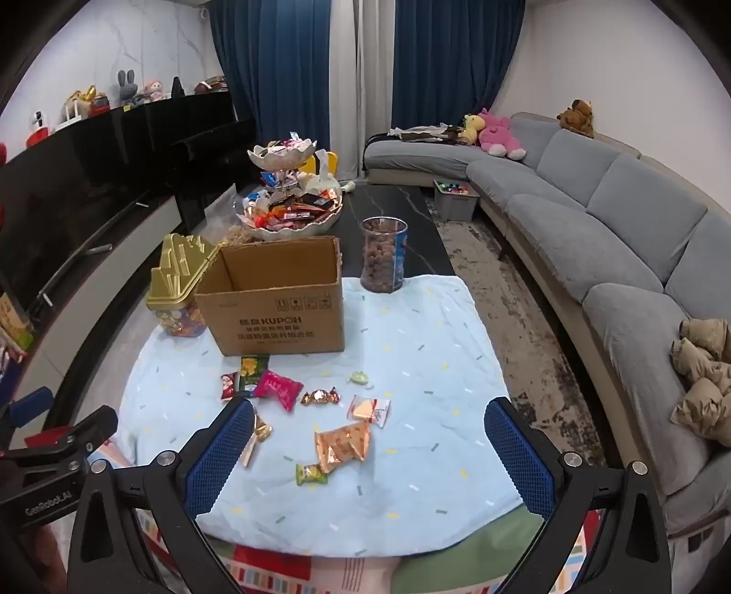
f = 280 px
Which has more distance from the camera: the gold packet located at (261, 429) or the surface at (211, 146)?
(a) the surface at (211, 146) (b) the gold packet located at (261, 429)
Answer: a
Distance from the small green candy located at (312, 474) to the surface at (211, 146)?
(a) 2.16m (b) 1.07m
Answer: a
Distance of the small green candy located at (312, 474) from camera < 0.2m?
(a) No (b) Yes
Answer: a
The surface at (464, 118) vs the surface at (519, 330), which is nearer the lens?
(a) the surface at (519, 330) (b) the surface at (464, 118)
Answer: a
